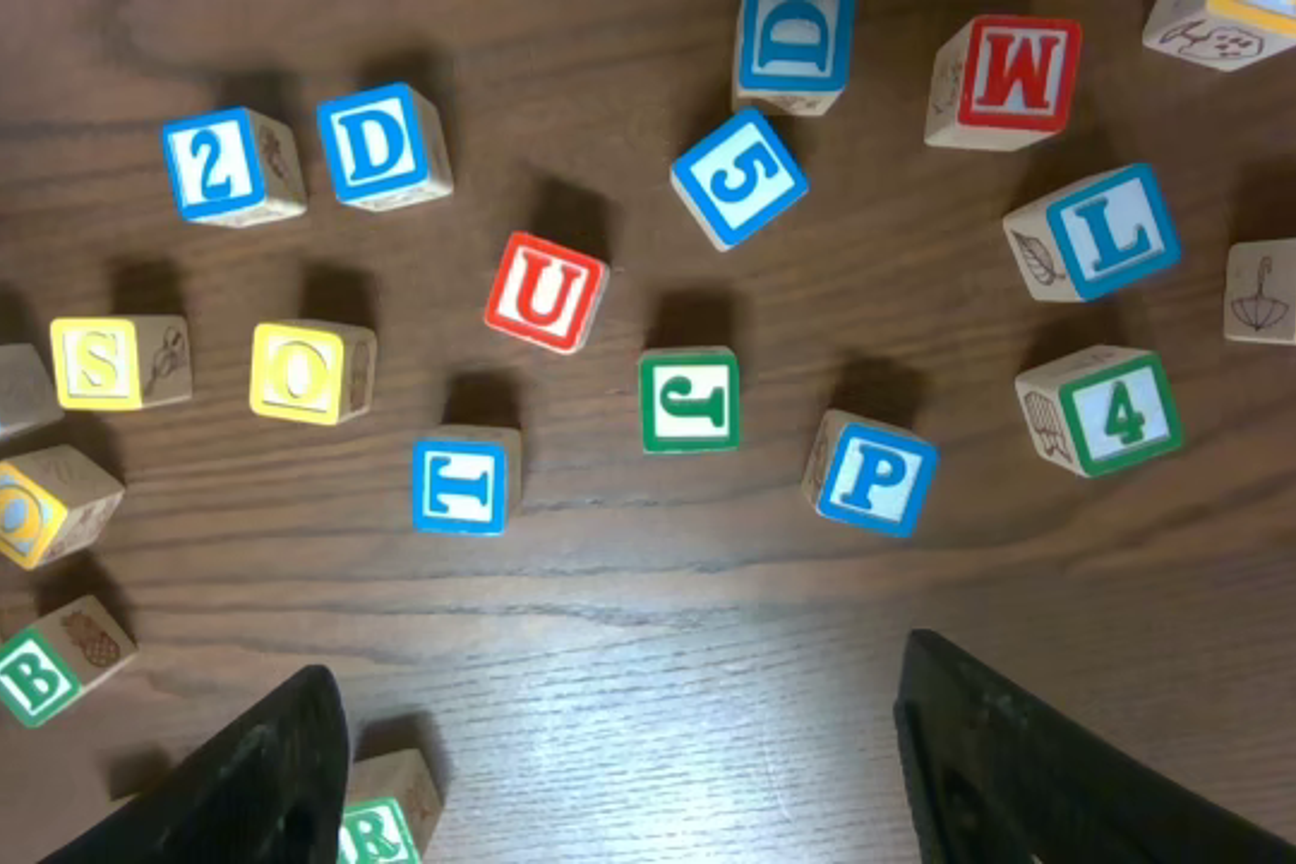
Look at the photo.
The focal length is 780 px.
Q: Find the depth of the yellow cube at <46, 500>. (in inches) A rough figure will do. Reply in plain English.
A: Close to 10 in.
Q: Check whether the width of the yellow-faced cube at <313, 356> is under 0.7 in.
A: no
